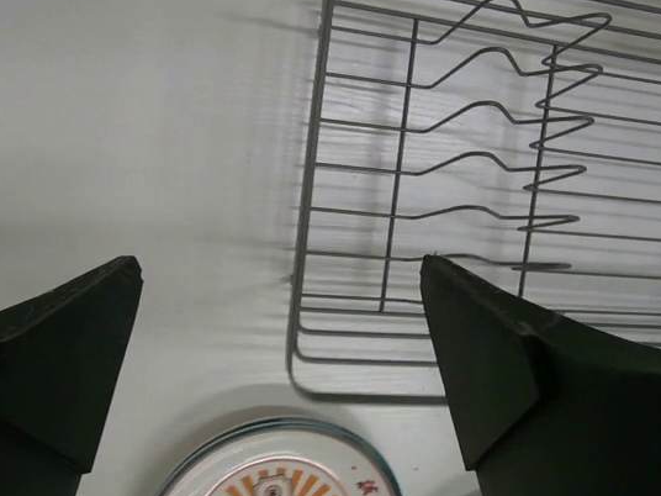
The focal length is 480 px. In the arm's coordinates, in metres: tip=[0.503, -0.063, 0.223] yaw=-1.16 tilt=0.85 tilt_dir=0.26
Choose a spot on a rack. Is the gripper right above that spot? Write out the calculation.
Rack: at (498, 119)
Where the gripper would land: (240, 221)
Offset right in the image ≈ 0.199 m
Offset up in the image ≈ 0.076 m
Image right, in the arm's axes = (cos(yaw), sin(yaw)) = (cos(-1.16), sin(-1.16)) = (0.399, -0.917)
Image up, in the arm's axes = (-sin(yaw), cos(yaw)) = (0.917, 0.399)
Move = offset right * image right + offset up * image up = 0.199 * (0.399, -0.917) + 0.076 * (0.917, 0.399) = (0.149, -0.152) m
Goal = tip + move = (0.503, -0.063) + (0.149, -0.152) = (0.652, -0.215) m
Distance to move = sqrt(0.149^2 + (-0.152)^2) = 0.213 m
Lined up (within 0.02 m)? 0.213 >= 0.02, so no
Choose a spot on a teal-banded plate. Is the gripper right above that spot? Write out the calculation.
Teal-banded plate: at (271, 459)
Where the gripper would land: (240, 221)
Offset right in the image ≈ 0.022 m
Offset up in the image ≈ -0.181 m
Image right, in the arm's axes = (cos(yaw), sin(yaw)) = (cos(-1.16), sin(-1.16)) = (0.399, -0.917)
Image up, in the arm's axes = (-sin(yaw), cos(yaw)) = (0.917, 0.399)
Move = offset right * image right + offset up * image up = 0.022 * (0.399, -0.917) + (-0.181) * (0.917, 0.399) = (-0.157, -0.092) m
Goal = tip + move = (0.503, -0.063) + (-0.157, -0.092) = (0.346, -0.155) m
Distance to move = sqrt((-0.157)^2 + (-0.092)^2) = 0.182 m
Lined up (within 0.02 m)? 0.182 >= 0.02, so no
